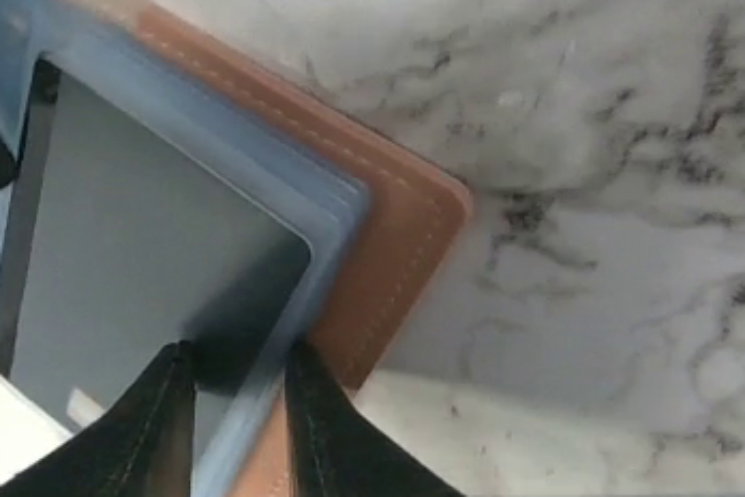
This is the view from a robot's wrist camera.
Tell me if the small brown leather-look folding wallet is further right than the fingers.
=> yes
